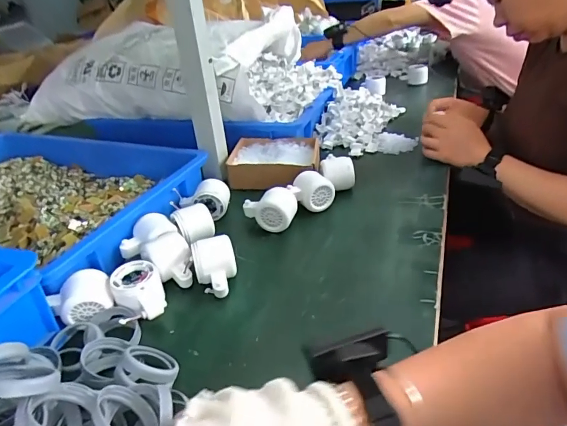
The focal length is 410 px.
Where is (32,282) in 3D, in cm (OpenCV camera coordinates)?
(-26.8, 7.4, 43.6)

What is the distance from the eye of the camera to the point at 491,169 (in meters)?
0.77

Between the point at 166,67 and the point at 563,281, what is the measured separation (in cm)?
90.6

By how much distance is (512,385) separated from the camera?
0.32 meters

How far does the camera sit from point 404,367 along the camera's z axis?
328mm

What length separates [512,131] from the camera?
86.5cm

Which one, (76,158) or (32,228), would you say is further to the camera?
(76,158)

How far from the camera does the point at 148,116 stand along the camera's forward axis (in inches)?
38.47

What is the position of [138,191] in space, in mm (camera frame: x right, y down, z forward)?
(-281, -42, 792)

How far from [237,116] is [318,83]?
31.7cm

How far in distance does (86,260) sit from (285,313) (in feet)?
0.89

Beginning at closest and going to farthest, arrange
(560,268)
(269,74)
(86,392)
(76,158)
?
(86,392), (560,268), (76,158), (269,74)

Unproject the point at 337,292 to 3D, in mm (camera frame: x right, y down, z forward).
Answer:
(69, 101, 521)

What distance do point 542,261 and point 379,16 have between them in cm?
106.7

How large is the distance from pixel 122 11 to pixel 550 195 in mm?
1507

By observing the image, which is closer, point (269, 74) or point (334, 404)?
point (334, 404)

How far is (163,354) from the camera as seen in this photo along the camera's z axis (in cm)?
44.9

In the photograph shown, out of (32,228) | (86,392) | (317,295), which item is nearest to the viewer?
(86,392)

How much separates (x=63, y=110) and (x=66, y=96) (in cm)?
3.6

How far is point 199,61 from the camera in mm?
710

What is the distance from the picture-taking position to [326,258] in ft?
1.90

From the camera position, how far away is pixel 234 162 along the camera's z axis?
80.8cm

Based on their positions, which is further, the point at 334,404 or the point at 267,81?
the point at 267,81
